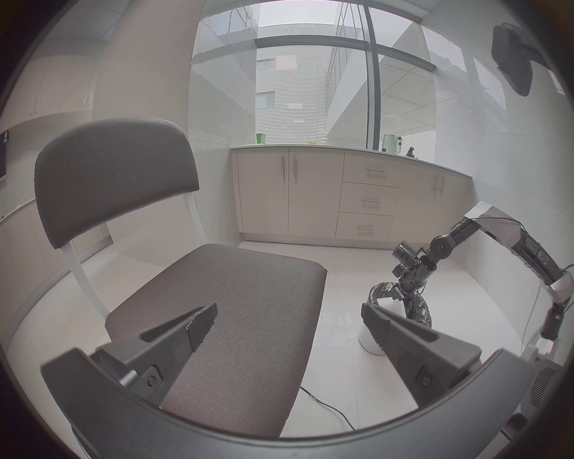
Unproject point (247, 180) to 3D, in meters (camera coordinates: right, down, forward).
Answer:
(-0.281, -0.356, 1.083)

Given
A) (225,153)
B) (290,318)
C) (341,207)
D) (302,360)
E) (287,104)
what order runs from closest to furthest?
1. (302,360)
2. (290,318)
3. (225,153)
4. (341,207)
5. (287,104)

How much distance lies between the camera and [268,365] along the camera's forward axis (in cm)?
15.2

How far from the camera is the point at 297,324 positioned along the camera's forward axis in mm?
210

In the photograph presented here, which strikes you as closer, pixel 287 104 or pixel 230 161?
pixel 230 161

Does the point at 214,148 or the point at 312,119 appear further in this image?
the point at 312,119

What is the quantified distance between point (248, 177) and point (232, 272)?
0.91 meters

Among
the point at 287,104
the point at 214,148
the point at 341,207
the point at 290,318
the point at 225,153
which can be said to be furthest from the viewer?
the point at 287,104

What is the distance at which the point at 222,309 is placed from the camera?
0.23 m

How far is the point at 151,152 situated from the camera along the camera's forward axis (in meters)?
0.25

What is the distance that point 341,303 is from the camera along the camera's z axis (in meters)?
0.76

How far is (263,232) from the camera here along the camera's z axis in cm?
125.6

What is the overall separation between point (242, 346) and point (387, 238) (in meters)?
1.31

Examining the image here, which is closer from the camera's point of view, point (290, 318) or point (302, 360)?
point (302, 360)

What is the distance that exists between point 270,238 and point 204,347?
1147 millimetres

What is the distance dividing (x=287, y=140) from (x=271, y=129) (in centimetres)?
20.4

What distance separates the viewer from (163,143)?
27.5cm

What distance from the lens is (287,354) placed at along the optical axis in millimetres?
166

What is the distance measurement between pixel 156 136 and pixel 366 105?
67.51 inches

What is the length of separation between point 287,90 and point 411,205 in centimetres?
156.3

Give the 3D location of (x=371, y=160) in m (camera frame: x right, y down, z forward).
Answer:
(0.580, -0.472, 0.921)

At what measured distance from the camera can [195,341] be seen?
65 millimetres

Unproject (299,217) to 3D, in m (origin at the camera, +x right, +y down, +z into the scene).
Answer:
(0.095, -0.087, 1.165)
